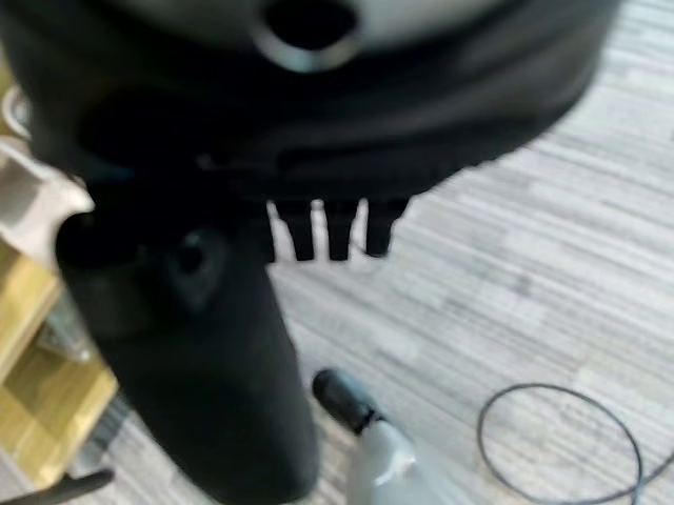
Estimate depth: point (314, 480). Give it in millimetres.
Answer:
133 millimeters.
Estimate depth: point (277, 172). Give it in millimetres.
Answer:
67 millimeters.
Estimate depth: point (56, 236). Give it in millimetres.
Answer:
70 millimeters.
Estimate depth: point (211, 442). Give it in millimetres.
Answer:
94 millimeters.
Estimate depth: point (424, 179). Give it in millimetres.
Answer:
72 millimeters.
